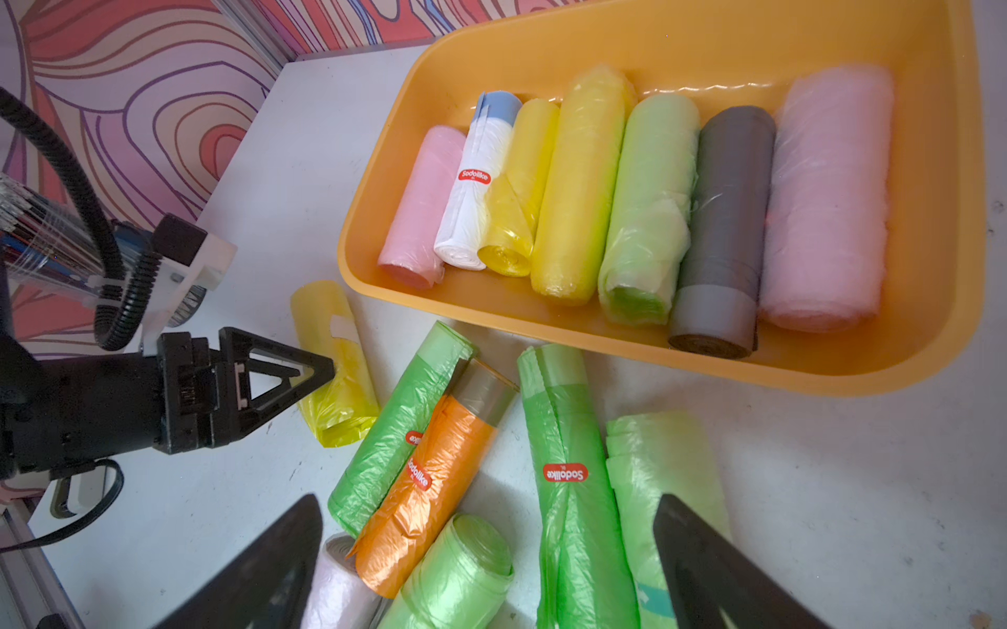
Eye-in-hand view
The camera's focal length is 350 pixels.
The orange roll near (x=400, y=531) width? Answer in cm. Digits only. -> 4
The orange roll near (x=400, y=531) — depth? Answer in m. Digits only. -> 0.23
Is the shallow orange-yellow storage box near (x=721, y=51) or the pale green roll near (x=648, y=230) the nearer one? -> pale green roll
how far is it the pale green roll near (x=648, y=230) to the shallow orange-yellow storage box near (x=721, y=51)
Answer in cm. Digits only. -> 16
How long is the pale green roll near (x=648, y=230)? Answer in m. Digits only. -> 0.15
